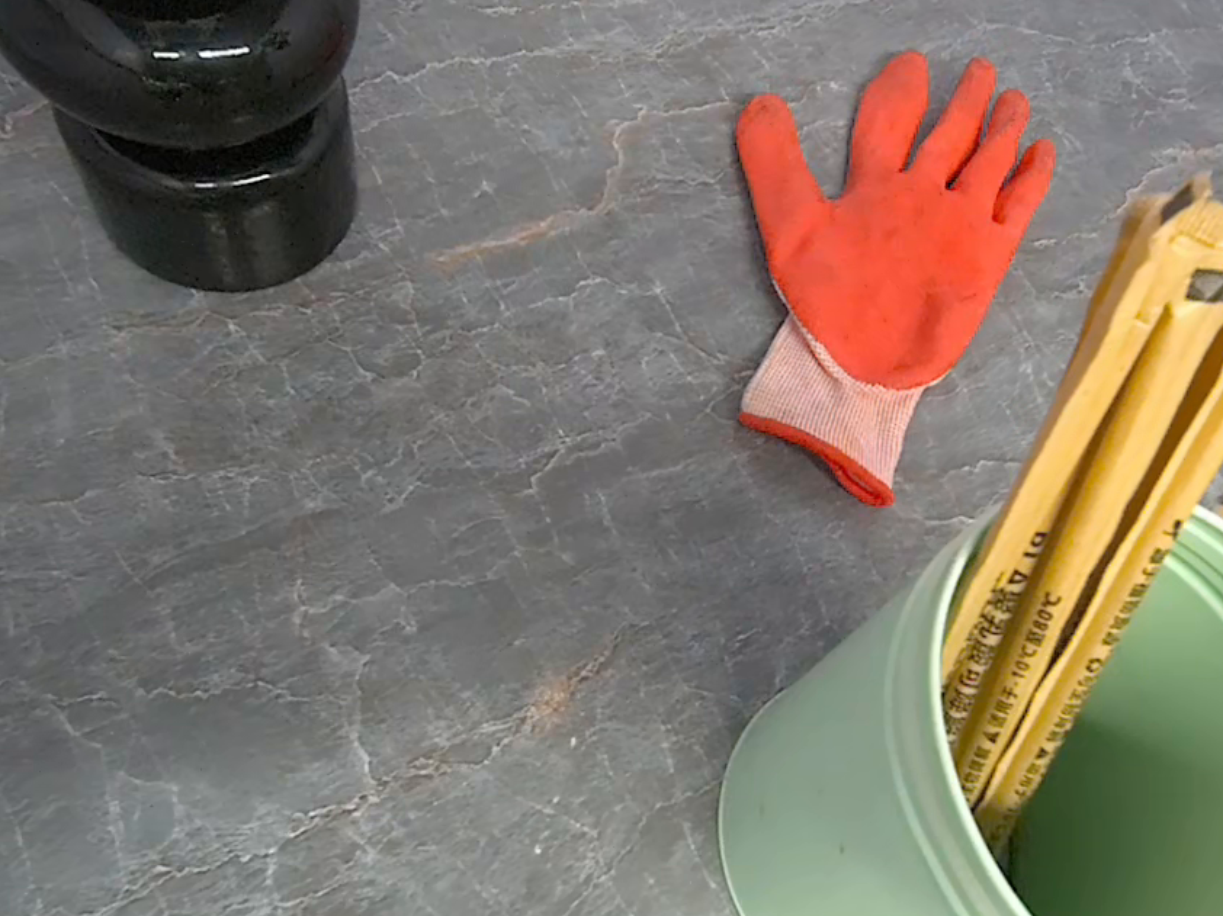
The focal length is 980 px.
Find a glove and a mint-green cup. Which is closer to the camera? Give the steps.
Glove: at (892, 257), depth ~ 41.7 cm
Mint-green cup: at (873, 910), depth ~ 22.3 cm
Compare the depths: 22.3 < 41.7
Answer: mint-green cup
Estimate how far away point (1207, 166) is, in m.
0.509
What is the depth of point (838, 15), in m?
0.481
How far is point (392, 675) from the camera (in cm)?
32.0
